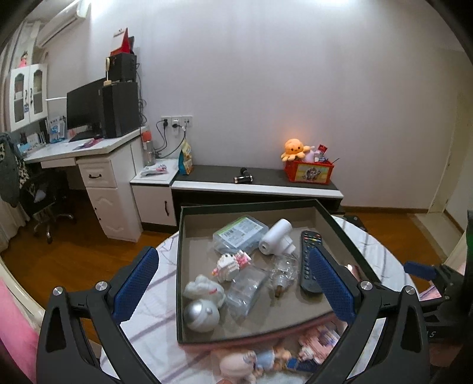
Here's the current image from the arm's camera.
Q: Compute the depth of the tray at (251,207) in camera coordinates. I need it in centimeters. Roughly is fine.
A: Around 34 centimeters.
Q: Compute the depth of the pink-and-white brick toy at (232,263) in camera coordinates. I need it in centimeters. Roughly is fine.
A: Around 24 centimeters.
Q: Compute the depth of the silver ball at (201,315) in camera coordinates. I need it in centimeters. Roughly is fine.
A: Around 17 centimeters.
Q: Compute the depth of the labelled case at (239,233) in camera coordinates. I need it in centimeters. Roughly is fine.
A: Around 30 centimeters.
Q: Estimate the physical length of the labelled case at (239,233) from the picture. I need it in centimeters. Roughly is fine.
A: I'd guess 10 centimeters.
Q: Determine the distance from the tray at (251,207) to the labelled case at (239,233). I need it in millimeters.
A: Looks like 65 millimeters.
